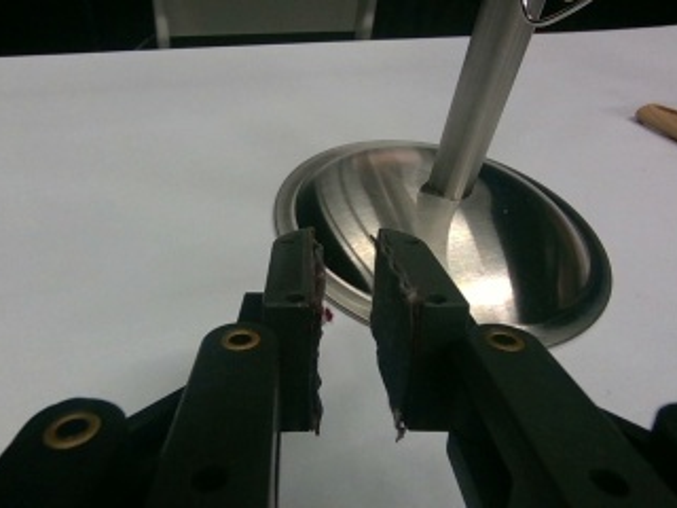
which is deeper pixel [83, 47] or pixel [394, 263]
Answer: Pixel [83, 47]
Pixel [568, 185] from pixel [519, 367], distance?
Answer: Approximately 22.1cm
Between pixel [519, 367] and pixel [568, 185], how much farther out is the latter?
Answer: Approximately 19.0cm
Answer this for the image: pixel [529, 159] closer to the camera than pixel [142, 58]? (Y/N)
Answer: Y
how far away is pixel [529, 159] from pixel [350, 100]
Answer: Approximately 11.9cm
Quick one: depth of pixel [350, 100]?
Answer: Approximately 31.0cm
